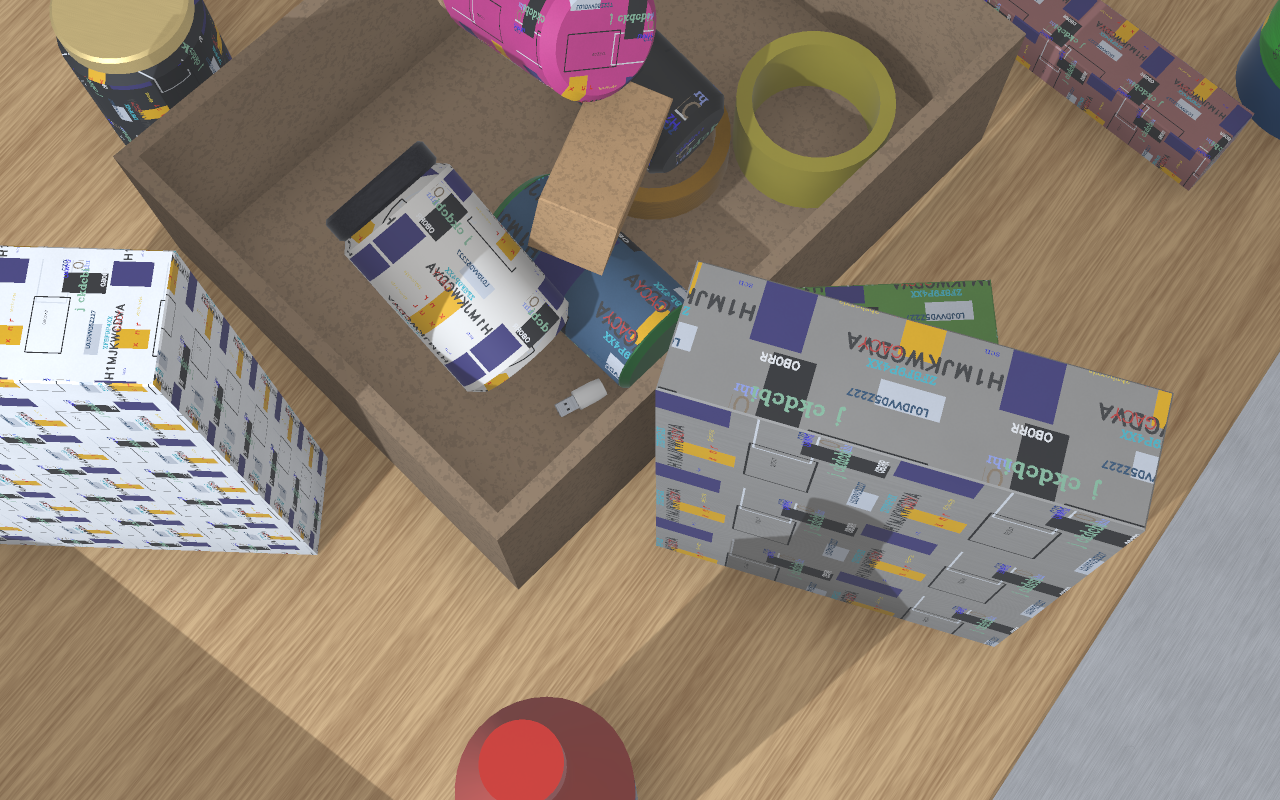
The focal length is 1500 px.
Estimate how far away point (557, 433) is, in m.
0.877
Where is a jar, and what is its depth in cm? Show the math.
Pixel: (450, 269)
Edges: (372, 180), (528, 361)
Apparent span = sqrt((528 - 372)^2 + (361 - 180)^2) = 239 px
Real span ≈ 12.3 cm
Distance = focal length * real span / apparent span = 1500 * 12.3 / 239 = 77.2 cm
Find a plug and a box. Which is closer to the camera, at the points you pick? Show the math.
Plug: at (582, 397), depth ≈ 87.1 cm
Box: at (893, 457), depth ≈ 58.8 cm
Depths: 58.8 < 87.1
Closer: box
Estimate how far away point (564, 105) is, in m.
0.946
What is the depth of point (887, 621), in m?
0.843
